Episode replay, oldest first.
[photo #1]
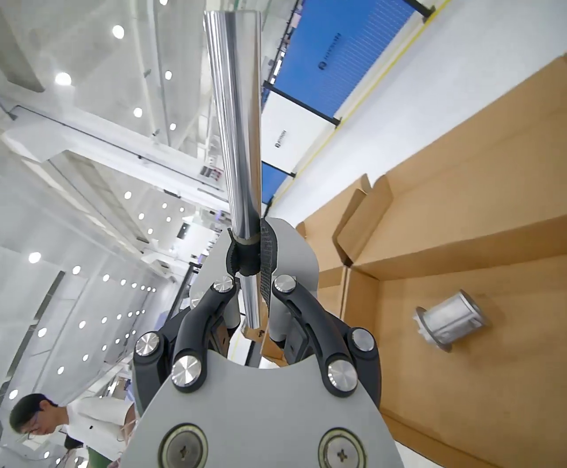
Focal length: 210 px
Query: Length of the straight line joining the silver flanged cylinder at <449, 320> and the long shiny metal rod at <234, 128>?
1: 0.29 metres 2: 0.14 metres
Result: 1
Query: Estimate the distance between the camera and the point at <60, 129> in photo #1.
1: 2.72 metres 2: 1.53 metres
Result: 1
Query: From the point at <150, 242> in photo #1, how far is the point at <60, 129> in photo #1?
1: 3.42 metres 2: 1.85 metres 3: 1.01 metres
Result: 1
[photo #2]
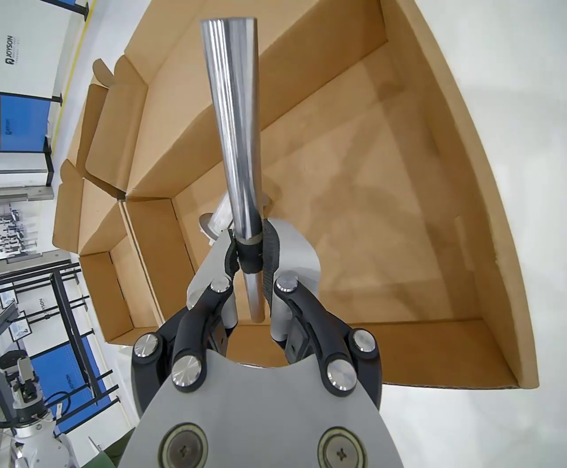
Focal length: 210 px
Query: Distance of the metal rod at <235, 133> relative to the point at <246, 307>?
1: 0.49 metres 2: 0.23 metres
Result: 2
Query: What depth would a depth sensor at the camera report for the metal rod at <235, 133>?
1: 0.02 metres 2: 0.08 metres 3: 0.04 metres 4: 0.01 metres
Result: 2
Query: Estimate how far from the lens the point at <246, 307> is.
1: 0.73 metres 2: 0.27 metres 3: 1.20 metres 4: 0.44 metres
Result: 2
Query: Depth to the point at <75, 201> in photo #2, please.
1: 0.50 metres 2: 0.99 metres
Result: 1
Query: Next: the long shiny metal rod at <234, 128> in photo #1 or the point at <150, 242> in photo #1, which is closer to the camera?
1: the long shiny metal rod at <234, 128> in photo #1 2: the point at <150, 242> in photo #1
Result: 1
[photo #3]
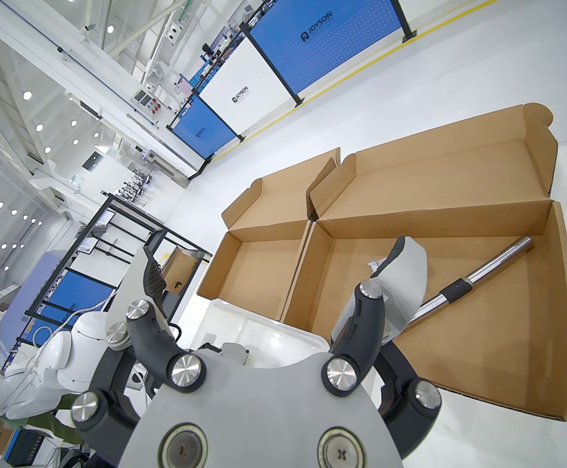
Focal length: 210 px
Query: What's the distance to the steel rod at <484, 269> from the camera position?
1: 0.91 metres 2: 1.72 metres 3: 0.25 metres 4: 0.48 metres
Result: 3
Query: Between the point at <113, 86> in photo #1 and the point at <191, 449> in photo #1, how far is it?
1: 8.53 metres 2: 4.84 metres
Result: 2
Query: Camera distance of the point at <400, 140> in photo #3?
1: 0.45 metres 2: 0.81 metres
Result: 1
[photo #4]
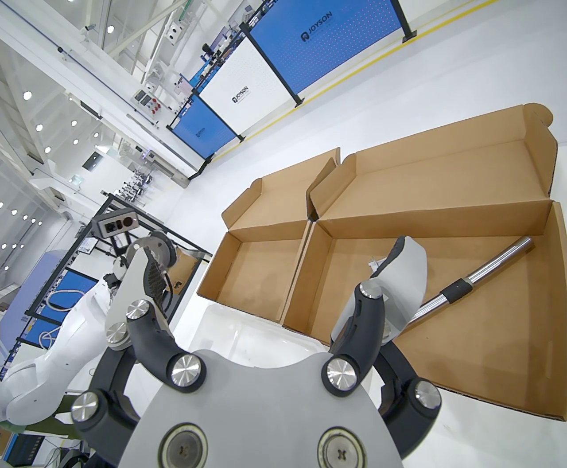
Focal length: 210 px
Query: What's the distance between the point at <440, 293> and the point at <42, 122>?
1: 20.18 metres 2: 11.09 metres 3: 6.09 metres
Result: 3
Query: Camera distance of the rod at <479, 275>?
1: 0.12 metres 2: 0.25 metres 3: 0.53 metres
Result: 2
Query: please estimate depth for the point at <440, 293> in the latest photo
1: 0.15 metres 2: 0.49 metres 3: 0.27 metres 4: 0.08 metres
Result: 3
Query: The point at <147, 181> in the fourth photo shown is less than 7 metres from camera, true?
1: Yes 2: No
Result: 1
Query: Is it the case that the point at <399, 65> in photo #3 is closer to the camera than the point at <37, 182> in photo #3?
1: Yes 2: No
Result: 1
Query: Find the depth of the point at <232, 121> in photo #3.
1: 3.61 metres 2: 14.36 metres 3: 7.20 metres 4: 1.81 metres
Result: 1
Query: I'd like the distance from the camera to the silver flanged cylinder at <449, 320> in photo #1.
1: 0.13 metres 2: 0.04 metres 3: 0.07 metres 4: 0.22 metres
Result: 4
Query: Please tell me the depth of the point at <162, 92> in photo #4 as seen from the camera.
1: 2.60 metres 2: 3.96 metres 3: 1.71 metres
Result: 2
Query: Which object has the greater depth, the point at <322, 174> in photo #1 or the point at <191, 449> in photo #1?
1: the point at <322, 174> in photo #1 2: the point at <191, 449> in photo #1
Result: 1
